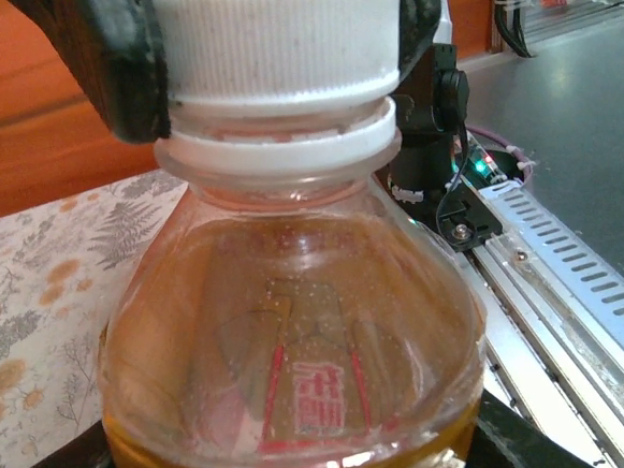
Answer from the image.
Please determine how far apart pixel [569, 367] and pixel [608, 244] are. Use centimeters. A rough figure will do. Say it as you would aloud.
twelve centimetres

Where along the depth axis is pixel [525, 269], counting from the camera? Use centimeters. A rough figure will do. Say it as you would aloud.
thirty-three centimetres

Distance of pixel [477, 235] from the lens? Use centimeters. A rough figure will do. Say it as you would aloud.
thirty-five centimetres

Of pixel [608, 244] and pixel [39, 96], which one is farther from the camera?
pixel [39, 96]

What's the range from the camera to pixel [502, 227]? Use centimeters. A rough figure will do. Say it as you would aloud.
thirty-six centimetres

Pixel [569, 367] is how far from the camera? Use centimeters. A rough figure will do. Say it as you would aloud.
twenty-six centimetres

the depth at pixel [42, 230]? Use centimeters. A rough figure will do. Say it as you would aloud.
fifty-eight centimetres

